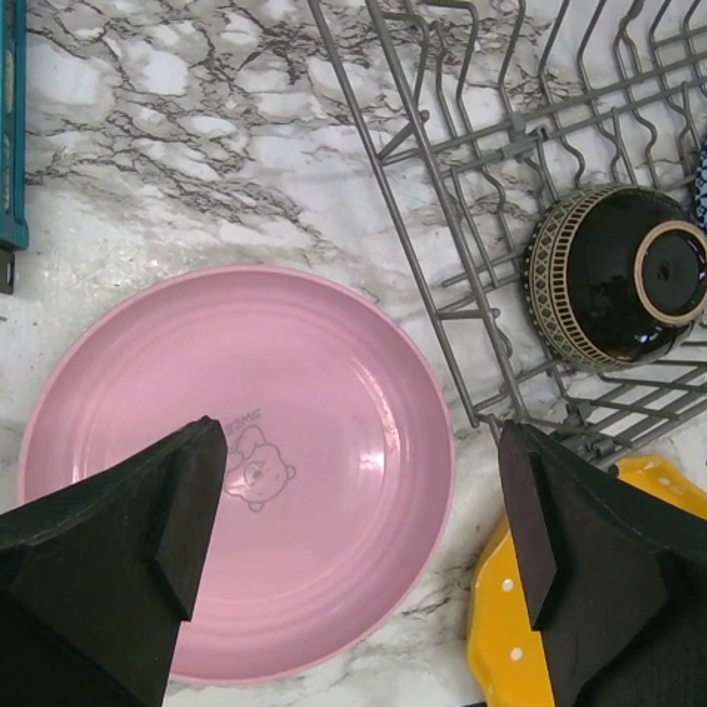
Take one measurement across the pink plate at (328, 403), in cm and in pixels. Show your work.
Real size ≈ 19.8 cm
Edges: (117, 307), (386, 617)
Size in pixels = √((386 − 117)² + (617 − 307)²) = 410 px
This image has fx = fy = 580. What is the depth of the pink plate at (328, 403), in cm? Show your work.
Depth = focal length × real size ÷ size in pixels = 580 × 19.8 ÷ 410 = 28.0 cm
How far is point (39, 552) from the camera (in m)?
0.069
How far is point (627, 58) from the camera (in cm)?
36.4
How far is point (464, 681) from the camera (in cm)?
35.7
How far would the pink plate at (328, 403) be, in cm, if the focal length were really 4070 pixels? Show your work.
Depth = focal length × real size ÷ size in pixels = 4070 × 19.8 ÷ 410 = 196.6 cm
